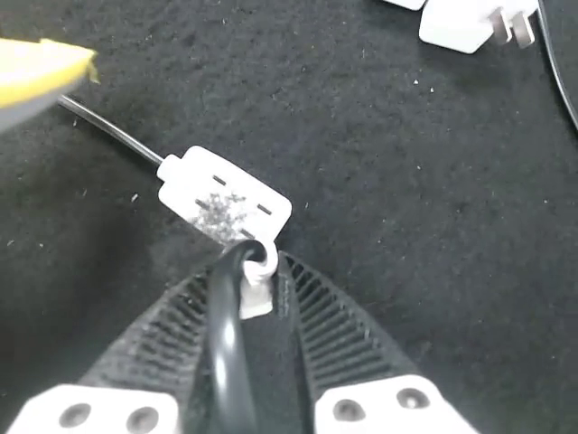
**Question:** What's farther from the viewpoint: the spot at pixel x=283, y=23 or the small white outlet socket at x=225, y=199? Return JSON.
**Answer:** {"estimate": "spot at pixel x=283, y=23"}

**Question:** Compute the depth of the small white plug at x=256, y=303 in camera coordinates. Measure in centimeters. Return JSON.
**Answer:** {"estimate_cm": 13.2}

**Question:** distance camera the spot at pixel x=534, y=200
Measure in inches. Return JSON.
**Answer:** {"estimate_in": 7.5}

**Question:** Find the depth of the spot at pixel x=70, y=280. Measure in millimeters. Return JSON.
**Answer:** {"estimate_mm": 174}

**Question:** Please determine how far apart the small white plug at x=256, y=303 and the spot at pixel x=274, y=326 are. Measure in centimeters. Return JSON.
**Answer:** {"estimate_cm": 4.8}

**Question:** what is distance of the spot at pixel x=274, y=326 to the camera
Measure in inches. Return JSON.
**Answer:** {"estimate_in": 6.9}

